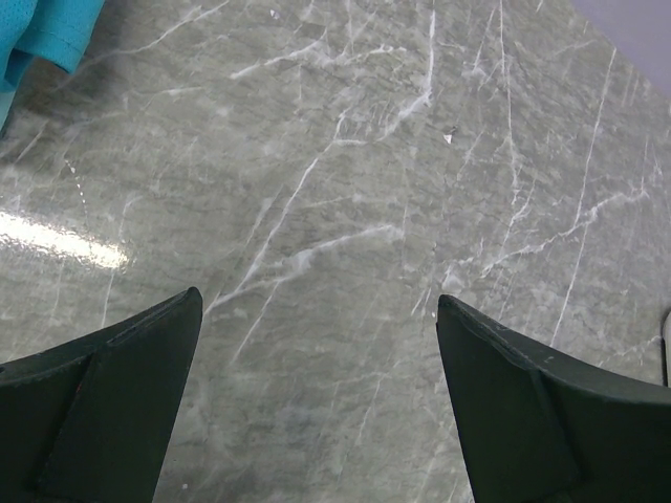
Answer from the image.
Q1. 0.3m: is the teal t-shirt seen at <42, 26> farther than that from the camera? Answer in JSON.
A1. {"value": false}

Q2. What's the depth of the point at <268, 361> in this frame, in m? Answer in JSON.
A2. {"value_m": 0.256}

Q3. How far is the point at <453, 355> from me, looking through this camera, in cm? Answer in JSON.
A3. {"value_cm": 12.8}

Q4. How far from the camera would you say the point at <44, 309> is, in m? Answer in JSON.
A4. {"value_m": 0.203}

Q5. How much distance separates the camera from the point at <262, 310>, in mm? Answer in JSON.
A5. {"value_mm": 259}

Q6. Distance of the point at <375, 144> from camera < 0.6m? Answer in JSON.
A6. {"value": true}

